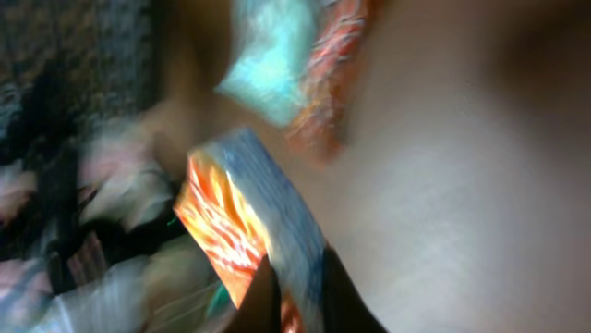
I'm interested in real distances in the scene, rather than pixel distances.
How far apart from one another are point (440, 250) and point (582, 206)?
0.084 metres

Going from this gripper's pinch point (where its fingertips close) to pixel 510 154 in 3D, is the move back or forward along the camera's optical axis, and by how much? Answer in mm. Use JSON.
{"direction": "forward", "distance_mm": 73}

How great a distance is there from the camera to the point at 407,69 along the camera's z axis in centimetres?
20.1

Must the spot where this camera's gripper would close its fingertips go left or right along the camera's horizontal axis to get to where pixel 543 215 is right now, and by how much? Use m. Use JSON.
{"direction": "right", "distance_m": 0.137}

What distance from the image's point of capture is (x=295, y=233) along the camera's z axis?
0.082 m

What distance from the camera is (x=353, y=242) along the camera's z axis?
27.5cm

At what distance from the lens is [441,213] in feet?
0.674

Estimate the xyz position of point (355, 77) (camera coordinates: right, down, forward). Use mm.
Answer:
(49, -69, 234)

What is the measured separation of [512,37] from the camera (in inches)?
6.11

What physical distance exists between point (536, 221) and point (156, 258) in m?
0.460

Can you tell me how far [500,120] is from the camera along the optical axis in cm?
16.8

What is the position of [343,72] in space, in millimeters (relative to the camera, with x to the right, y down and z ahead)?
(40, -74, 240)

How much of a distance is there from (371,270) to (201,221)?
20.0cm

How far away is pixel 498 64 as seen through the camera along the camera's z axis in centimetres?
16.3

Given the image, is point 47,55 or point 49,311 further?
point 49,311

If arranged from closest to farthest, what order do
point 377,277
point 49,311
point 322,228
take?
point 377,277 < point 322,228 < point 49,311

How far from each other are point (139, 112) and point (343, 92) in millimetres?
371

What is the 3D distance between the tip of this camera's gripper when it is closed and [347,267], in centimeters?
20.9

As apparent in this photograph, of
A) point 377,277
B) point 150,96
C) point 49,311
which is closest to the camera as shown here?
point 377,277

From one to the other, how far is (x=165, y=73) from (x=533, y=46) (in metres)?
0.479

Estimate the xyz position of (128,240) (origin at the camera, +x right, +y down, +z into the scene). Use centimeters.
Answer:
(-22.5, 10.4, 40.8)

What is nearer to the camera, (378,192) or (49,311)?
(378,192)

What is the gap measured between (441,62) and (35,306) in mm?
518

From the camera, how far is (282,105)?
1.004ft

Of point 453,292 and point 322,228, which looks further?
point 322,228

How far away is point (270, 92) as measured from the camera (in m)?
0.301

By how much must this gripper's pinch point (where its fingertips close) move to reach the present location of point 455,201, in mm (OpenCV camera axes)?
(108, -11, 102)
